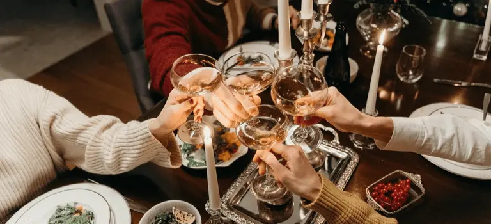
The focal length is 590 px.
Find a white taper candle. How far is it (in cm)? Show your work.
Pixel: (211, 171)
Opposite edges: (206, 127), (215, 210)
Size in pixels = sqrt((215 - 206)^2 + (210 - 127)^2) = 83 px
Physical size ≈ 13.8 cm
Depth = focal length * physical size / size in pixels = 590 * 13.8 / 83 = 98.1 cm
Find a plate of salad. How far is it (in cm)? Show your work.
Pixel: (220, 146)
Opposite edges: (182, 156), (239, 141)
Size in pixels = sqrt((239 - 182)^2 + (156 - 141)^2) = 59 px
Physical size ≈ 12.0 cm
Depth = focal length * physical size / size in pixels = 590 * 12.0 / 59 = 120.0 cm
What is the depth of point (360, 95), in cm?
134.1
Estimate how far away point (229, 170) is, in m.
1.182
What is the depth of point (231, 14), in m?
1.656
